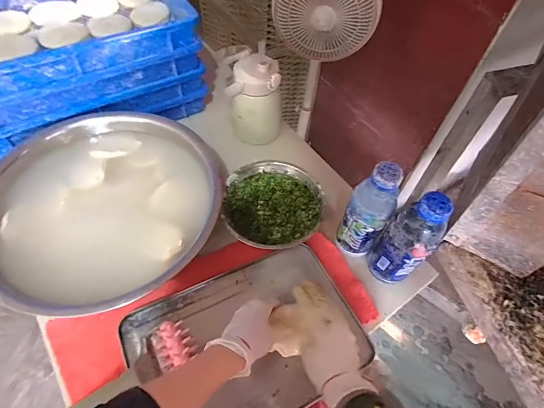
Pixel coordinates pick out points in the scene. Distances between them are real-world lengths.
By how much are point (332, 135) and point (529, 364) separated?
3.829 feet

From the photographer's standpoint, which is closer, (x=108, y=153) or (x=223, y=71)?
(x=108, y=153)

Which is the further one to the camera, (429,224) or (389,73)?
(389,73)

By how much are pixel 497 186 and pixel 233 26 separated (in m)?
1.25

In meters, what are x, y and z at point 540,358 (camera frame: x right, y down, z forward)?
(0.362, 0.208, 0.449)

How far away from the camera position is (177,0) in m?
0.68

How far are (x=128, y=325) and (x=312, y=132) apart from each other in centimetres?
125.1

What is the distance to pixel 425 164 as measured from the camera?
1.06m

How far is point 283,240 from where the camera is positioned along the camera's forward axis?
577 mm

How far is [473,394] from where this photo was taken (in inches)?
29.34

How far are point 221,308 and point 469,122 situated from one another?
2.426ft

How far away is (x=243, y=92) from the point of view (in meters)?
0.65

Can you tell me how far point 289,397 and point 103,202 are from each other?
1.407 feet

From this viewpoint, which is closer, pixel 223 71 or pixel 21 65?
pixel 21 65

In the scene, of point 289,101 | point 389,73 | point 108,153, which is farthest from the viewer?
point 289,101

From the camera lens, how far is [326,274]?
0.58m

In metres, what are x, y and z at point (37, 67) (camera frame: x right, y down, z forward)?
(-0.385, -0.224, 0.545)

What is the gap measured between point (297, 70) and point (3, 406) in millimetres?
1589

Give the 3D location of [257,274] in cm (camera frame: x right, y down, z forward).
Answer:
(-2.6, 12.4, 58.0)

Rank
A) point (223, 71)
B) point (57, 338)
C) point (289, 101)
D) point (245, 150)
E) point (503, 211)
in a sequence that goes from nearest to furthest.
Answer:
point (503, 211)
point (57, 338)
point (223, 71)
point (245, 150)
point (289, 101)

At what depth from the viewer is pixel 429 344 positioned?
2.646ft

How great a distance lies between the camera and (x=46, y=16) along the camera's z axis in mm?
712

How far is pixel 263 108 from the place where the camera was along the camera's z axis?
67.0 centimetres
